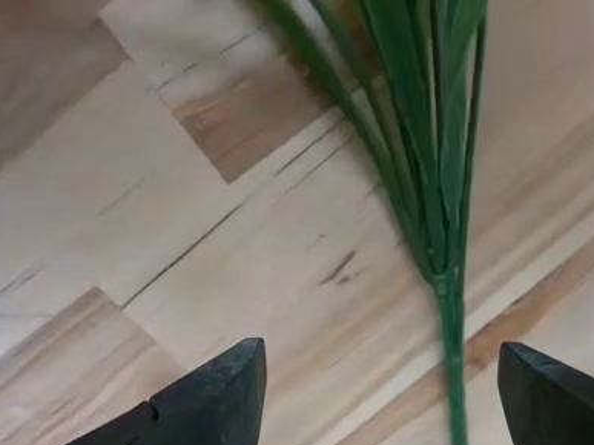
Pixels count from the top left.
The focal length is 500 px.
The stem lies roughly 52 mm from the fingertips.
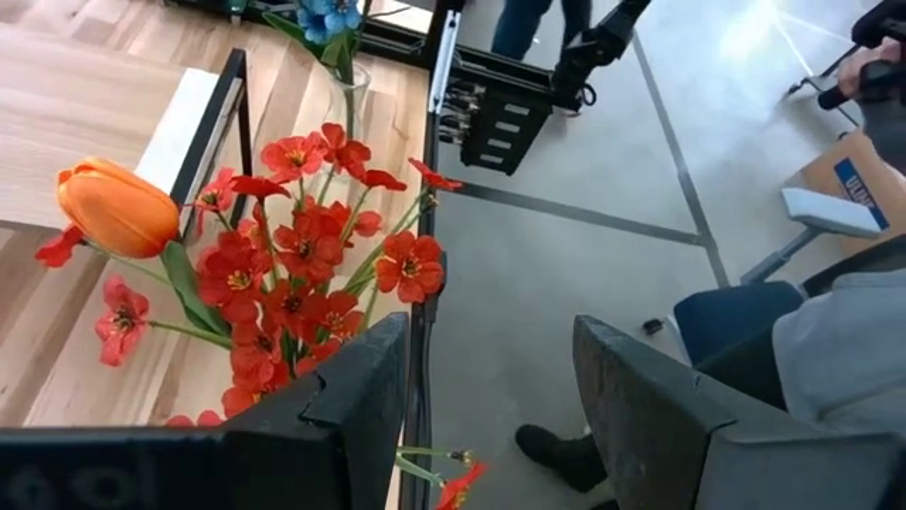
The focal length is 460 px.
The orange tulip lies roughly 161 mm from the fingertips.
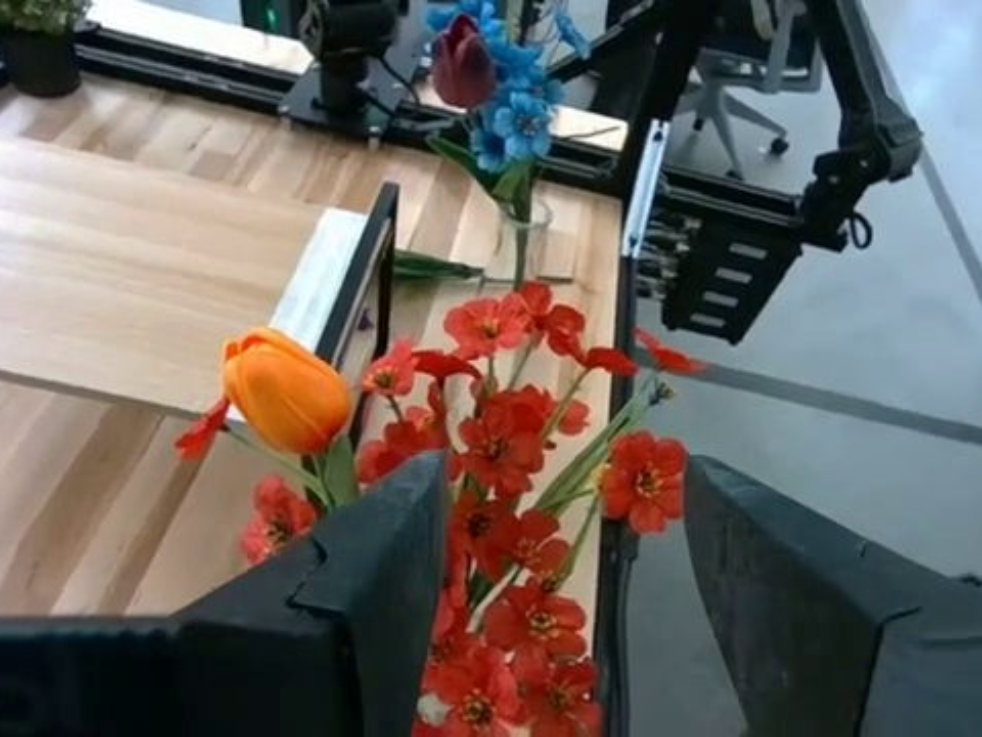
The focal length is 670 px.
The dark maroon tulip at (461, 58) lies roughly 323 mm from the fingertips.
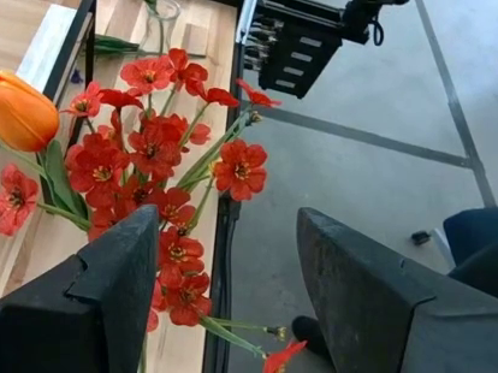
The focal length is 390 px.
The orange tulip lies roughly 135 mm from the fingertips.
